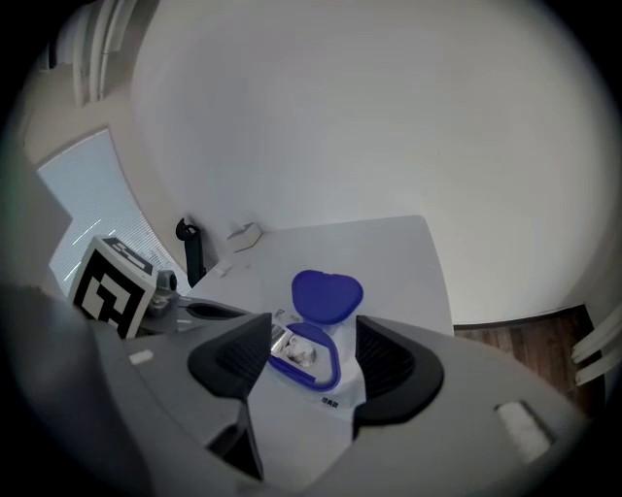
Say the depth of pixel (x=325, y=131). 32.6 cm
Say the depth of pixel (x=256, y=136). 39.2 cm
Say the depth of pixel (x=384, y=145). 29.8 cm
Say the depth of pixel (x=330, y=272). 32.1 cm
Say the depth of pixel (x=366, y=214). 43.4 cm
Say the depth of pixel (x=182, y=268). 114.6 cm
